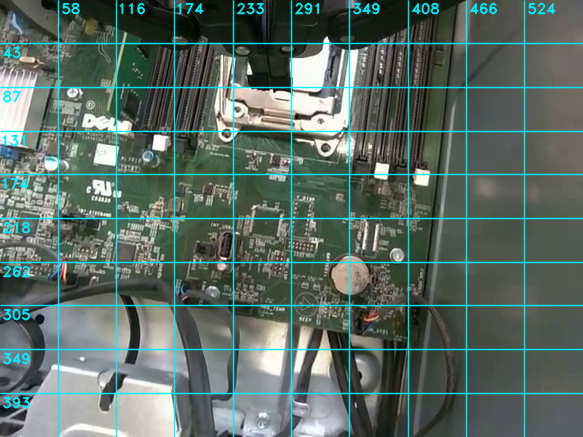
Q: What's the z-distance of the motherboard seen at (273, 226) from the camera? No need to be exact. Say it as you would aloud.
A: Twenty centimetres
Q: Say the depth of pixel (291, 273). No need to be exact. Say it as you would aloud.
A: Twenty centimetres
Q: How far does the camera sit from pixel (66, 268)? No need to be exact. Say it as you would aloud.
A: Twenty centimetres
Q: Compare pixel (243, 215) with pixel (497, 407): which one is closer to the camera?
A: Pixel (497, 407)
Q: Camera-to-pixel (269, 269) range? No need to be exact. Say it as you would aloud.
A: Twenty centimetres
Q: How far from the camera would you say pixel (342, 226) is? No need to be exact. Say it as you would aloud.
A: Twenty centimetres
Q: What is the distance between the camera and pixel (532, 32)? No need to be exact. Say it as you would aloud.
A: Thirteen centimetres
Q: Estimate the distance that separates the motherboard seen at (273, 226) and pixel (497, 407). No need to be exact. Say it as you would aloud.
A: Thirteen centimetres
